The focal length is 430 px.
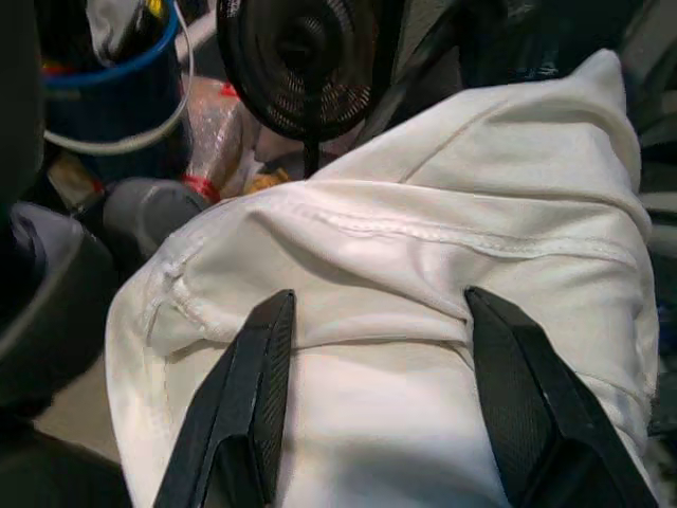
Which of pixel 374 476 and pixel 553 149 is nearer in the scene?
pixel 374 476

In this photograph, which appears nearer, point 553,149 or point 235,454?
point 235,454

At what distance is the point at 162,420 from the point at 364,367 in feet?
0.177

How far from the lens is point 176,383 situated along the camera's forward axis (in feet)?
0.378

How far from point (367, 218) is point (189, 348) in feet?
0.202

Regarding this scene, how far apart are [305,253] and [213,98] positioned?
0.834m

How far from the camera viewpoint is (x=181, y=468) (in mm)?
66

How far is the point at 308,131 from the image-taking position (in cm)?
83.9

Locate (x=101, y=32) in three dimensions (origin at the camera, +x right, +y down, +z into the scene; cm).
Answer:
(-31.9, -29.1, 57.3)

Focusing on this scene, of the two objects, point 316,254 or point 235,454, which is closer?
point 235,454

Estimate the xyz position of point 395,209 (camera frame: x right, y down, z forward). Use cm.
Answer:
(1.6, -1.1, 12.1)

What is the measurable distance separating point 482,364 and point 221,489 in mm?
63

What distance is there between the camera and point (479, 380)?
10.2 centimetres

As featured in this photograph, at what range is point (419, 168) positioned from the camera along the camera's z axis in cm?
12.6

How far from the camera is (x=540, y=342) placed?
8.3cm

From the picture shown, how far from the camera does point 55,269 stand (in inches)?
9.30

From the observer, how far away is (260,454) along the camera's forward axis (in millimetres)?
76
